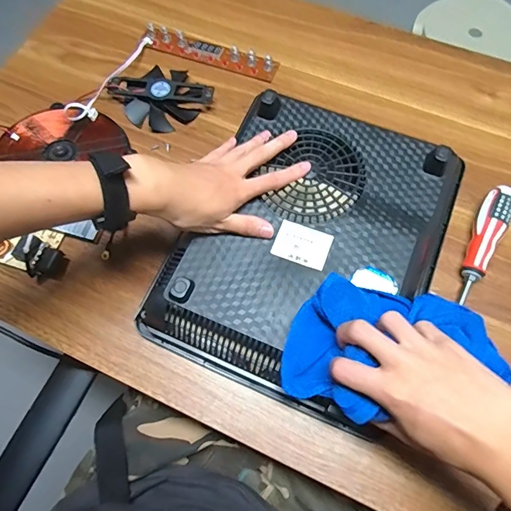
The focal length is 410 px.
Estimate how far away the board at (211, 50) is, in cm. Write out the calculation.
Edges: (145, 33), (276, 71)
Physical span ≈ 19.5 cm
Apparent span = √((276 − 145)² + (71 − 33)²) = 136 px
Depth = focal length × physical span ÷ apparent span = 410 × 19.5 ÷ 136 = 58.8 cm
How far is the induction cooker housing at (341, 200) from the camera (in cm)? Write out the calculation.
Edges: (352, 117), (250, 387)
Physical span ≈ 30.9 cm
Apparent span = √((352 − 250)² + (387 − 117)²) = 289 px
Depth = focal length × physical span ÷ apparent span = 410 × 30.9 ÷ 289 = 43.8 cm
